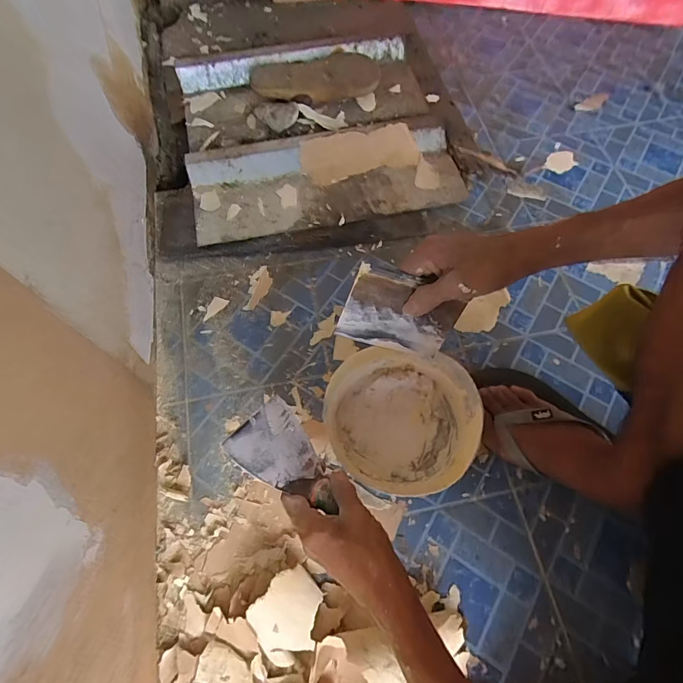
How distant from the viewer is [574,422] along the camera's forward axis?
0.49 metres

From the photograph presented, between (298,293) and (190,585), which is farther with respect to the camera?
(298,293)

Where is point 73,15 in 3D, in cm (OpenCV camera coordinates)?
(-36.0, -43.9, 53.2)

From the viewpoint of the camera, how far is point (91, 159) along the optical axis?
0.49m

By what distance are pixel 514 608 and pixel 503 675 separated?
6.5 centimetres

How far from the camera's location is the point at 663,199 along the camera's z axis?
0.33 meters

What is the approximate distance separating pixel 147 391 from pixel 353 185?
479 millimetres

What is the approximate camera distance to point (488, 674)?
429 millimetres

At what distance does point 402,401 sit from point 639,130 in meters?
0.77

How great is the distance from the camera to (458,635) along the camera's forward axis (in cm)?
41.9

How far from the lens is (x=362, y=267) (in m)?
0.37

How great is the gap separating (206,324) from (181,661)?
41.0 centimetres

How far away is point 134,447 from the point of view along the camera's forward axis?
464 mm

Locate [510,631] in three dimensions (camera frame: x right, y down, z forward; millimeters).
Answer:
(190, 326, 445)

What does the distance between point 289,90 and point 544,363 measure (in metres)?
0.66

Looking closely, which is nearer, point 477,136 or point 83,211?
point 83,211

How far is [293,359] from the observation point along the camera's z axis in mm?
574

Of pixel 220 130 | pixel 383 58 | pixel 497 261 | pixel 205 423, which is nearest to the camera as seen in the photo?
pixel 497 261

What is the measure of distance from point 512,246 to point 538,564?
38.2 cm

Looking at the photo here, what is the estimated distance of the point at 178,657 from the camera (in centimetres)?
42.7

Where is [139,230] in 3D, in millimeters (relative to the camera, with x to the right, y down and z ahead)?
(-306, -168, 599)

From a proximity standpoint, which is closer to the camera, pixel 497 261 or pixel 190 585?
pixel 497 261

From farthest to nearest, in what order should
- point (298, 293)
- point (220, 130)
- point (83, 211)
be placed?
point (220, 130)
point (298, 293)
point (83, 211)
